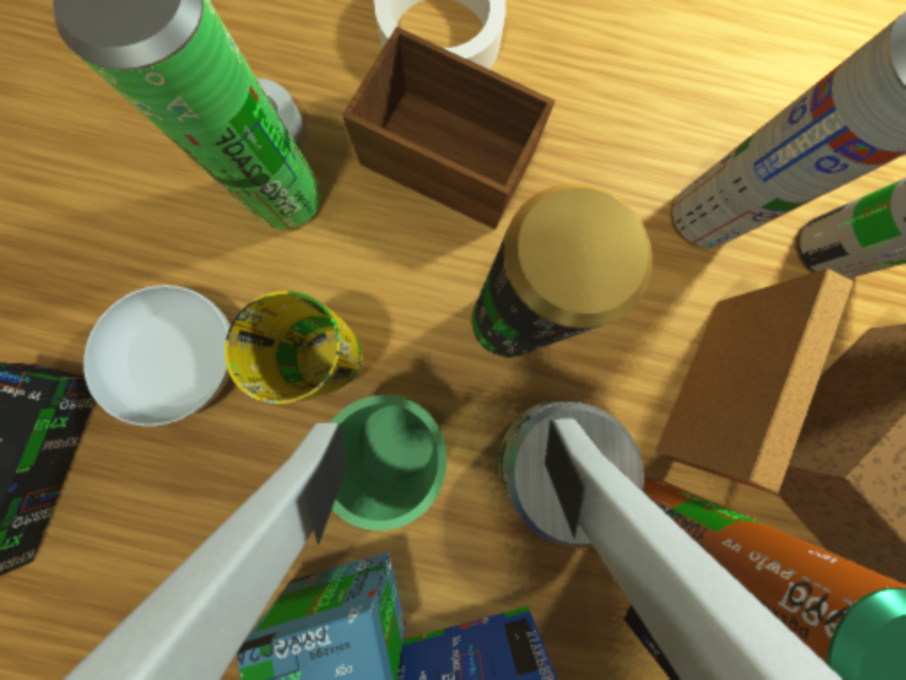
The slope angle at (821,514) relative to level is 90 deg.
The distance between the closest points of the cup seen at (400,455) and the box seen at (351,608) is 38 mm.
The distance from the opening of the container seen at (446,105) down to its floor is 44 mm.
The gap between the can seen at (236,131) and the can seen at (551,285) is 137 mm.
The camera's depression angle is 82 deg.
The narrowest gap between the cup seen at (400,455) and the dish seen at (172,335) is 87 mm.
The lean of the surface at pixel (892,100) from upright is 0 deg.
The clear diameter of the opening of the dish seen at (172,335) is 89 mm.
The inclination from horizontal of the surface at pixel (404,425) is 0 deg.
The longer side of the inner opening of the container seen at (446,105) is 109 mm.
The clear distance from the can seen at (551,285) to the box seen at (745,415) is 109 mm.
